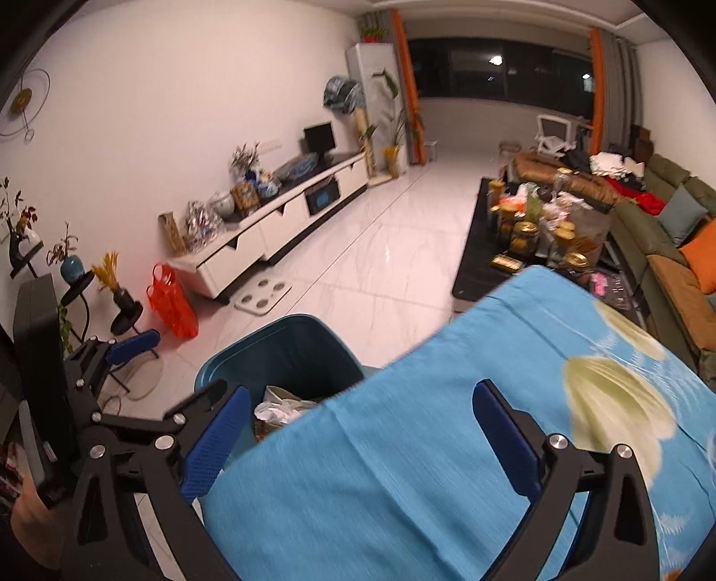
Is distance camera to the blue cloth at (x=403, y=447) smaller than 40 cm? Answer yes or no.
Yes

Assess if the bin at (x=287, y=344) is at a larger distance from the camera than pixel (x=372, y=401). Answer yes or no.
Yes

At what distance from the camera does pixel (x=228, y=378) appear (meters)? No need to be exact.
0.35 m

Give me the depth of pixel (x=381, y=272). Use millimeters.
1531 mm

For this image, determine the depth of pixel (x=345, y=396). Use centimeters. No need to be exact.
21 cm

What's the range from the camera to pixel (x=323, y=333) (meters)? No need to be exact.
0.34 m

